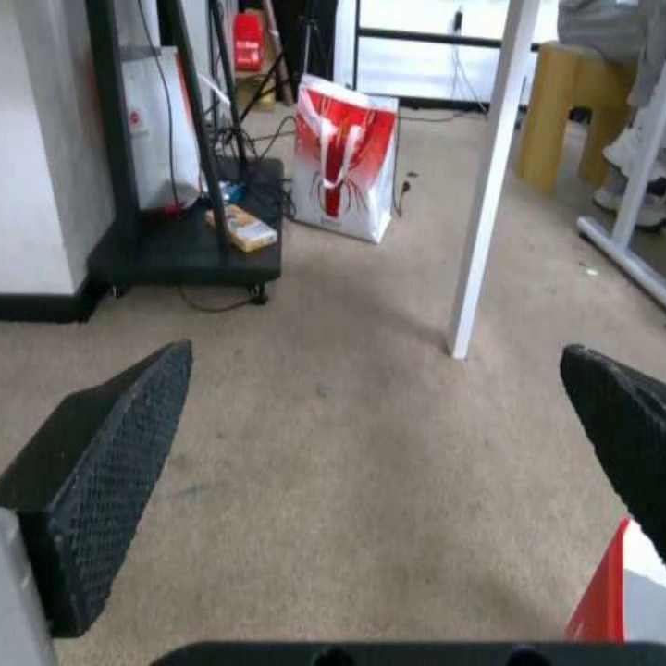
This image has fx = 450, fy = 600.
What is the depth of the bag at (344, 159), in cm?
131.4
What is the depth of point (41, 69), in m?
0.780
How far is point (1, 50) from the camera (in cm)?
72.8
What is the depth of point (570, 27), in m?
1.647
